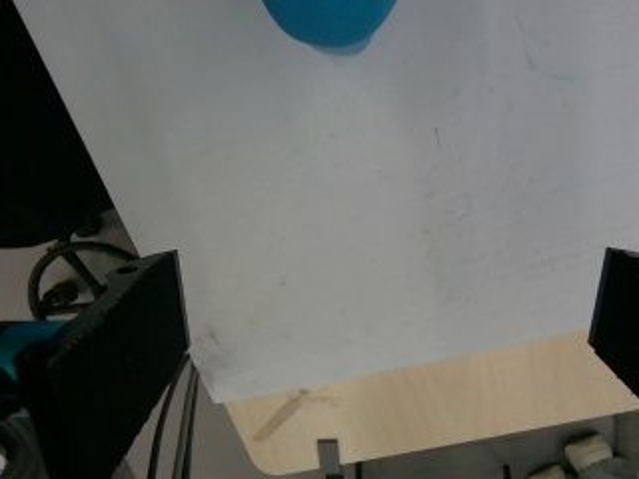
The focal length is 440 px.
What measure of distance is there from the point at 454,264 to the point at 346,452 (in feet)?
0.74

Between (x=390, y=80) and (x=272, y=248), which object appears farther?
(x=272, y=248)

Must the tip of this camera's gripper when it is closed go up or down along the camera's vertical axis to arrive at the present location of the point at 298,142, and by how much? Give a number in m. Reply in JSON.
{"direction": "up", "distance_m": 0.073}

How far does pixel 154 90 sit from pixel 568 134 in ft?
0.91

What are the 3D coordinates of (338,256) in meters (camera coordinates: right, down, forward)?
(0.015, 0.013, 0.328)

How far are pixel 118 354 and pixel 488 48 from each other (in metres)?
0.28

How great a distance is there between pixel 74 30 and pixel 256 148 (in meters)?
0.13

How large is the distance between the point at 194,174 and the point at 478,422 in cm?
32.9

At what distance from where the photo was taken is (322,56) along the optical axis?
0.906 feet

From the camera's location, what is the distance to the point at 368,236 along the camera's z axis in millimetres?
320

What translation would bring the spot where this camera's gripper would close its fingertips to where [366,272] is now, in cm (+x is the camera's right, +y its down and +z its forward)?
(2.2, 1.9, 21.9)

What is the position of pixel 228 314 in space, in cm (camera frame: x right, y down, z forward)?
(-7.2, 6.0, 35.3)

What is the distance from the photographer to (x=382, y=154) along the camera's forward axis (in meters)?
0.30

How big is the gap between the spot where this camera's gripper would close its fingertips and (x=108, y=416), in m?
0.07

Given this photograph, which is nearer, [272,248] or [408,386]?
[272,248]

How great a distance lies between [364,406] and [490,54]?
305mm

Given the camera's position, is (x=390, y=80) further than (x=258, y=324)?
No

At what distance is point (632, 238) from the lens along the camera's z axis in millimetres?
305

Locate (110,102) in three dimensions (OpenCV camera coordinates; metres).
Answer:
(-0.140, -0.092, 0.298)

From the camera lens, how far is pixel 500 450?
128.2cm

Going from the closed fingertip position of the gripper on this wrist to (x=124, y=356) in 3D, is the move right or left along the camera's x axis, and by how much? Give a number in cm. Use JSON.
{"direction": "left", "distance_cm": 4.8}

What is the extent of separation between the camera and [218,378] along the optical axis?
14.86 inches

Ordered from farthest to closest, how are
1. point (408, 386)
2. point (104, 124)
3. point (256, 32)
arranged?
point (408, 386) > point (104, 124) > point (256, 32)

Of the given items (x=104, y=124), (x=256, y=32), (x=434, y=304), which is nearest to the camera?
(x=256, y=32)

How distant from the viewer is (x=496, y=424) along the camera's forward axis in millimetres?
393

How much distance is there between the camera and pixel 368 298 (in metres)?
0.34

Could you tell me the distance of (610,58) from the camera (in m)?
0.26
